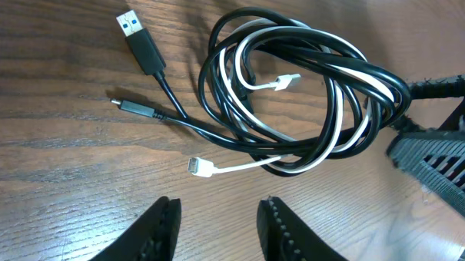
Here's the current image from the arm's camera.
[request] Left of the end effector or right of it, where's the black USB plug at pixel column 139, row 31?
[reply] Going by the photo, left.
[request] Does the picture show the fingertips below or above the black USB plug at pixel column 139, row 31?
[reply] In the picture, the fingertips are below the black USB plug at pixel column 139, row 31.
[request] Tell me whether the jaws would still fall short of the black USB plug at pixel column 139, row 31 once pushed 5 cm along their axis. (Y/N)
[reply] Y.
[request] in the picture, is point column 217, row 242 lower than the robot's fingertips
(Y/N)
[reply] Y.
